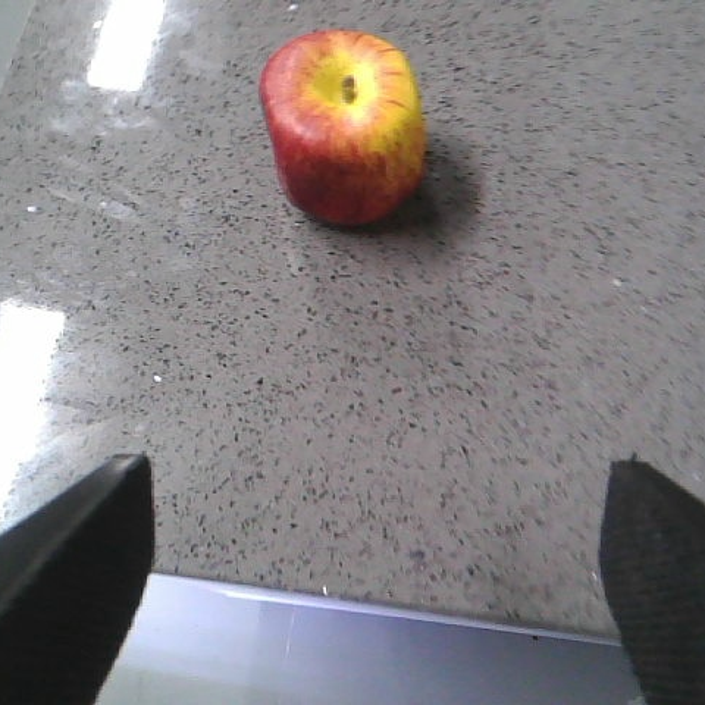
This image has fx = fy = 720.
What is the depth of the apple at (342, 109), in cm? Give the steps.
Real size ~ 7.6 cm
Edge pixels: (324, 31), (368, 221)
Apparent size = sqrt((368 - 324)**2 + (221 - 31)**2) = 195 px
Depth = focal length * real size / apparent size = 720 * 7.6 / 195 = 28.1 cm
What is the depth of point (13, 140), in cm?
33.3
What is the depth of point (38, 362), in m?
0.291
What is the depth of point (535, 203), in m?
0.335
